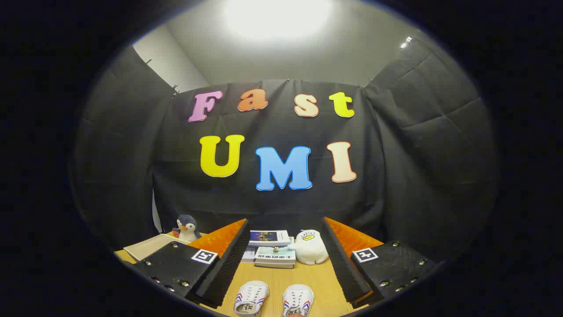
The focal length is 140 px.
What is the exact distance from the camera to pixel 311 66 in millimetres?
1783

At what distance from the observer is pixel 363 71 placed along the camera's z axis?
1.669m

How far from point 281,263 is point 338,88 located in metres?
1.419

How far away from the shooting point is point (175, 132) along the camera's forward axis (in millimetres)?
925

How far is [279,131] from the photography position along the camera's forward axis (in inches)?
37.17

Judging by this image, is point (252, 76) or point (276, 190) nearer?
point (276, 190)

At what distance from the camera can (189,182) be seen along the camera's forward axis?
0.879 metres

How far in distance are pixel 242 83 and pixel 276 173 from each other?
92.6 centimetres

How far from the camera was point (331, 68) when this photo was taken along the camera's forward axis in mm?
1770

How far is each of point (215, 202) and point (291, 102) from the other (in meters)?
0.984

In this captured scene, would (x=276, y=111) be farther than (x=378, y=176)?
Yes

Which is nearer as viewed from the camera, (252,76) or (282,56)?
(282,56)

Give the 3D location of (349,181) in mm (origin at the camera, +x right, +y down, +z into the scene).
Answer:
(417, 128, 872)

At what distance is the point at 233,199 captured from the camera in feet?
2.873

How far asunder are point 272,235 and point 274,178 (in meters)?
0.401

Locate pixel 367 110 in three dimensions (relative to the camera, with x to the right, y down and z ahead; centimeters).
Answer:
(65.5, -49.8, 96.0)

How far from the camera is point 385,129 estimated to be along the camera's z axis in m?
0.851

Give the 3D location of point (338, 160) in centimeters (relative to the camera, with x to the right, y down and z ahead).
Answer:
(34.7, -3.0, 90.3)

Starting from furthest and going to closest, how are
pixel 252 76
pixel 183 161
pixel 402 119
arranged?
1. pixel 252 76
2. pixel 183 161
3. pixel 402 119

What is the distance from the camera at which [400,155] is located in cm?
72.4

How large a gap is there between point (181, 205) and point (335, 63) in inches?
111.31

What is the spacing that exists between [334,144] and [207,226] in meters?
1.109

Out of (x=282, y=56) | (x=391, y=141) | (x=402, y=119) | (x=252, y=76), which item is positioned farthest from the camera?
(x=252, y=76)
